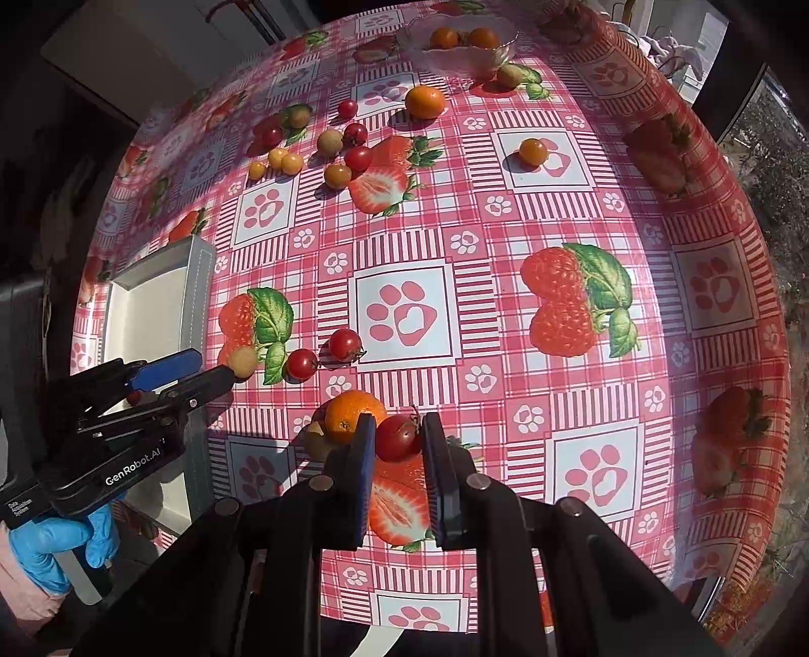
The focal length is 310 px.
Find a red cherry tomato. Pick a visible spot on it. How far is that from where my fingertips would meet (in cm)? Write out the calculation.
Where the fingertips would meet: at (399, 430), depth ≈ 12.9 cm
Red cherry tomato: at (399, 437), depth ≈ 11.2 cm
Forward = object depth - fingertip depth = 11.2 - 12.9 = -1.7 cm
Right of the fingertips ≈ 0.0 cm
Down from the fingertips ≈ -0.2 cm
Straight-line distance = √(forward² + right² + down²) = √((-1.7)² + 0.0² + (-0.2)²) = 1.7 cm
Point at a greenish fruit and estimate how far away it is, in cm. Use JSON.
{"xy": [318, 441], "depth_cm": 19.3}
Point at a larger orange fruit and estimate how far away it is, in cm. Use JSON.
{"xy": [426, 101], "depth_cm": 20.6}
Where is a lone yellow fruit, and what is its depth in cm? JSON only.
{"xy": [533, 151], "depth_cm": 18.9}
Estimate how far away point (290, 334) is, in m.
0.23
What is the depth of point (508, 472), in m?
0.18
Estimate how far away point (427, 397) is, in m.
0.20
